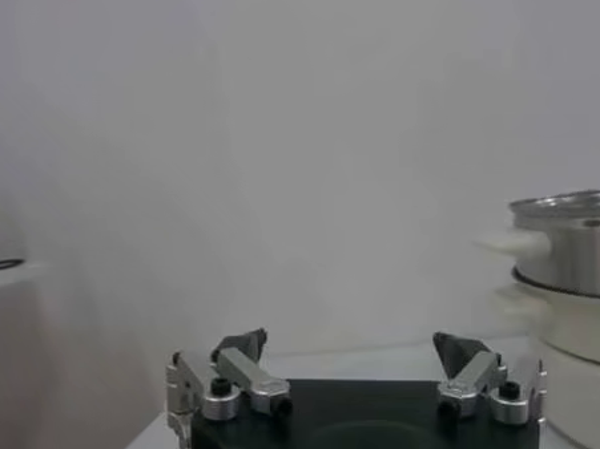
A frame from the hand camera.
Query: How far is the spot at (430,229) from me, looking through this camera? Give it in cm.
Result: Maybe 65.7 centimetres.
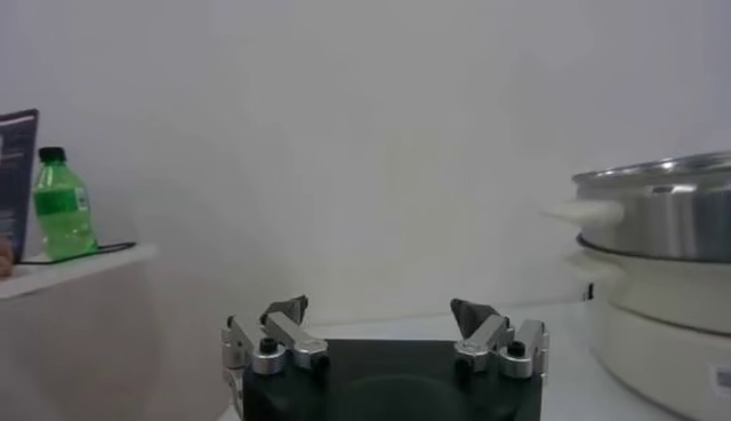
Query: How far is the steamer @ (663,206) from me, looking through this camera? Give it in cm.
Result: Maybe 31.6 centimetres.
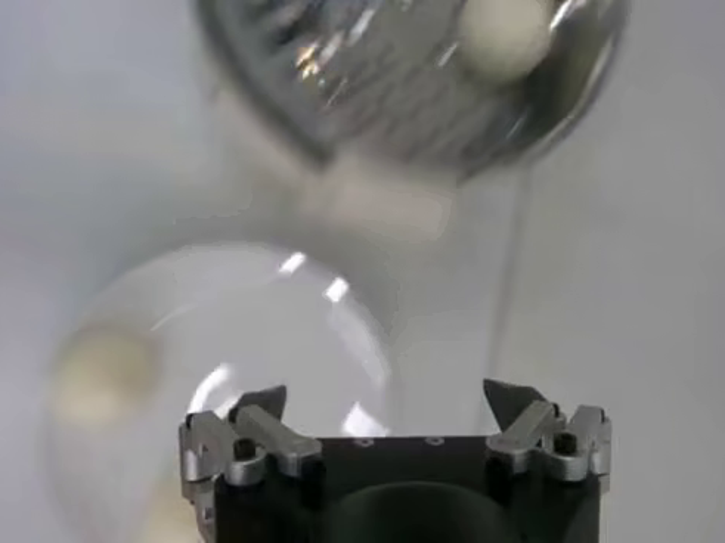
Query: How far is the plate @ (259,325) from me, looking through this camera? Give it in cm.
Result: Maybe 46.3 centimetres.
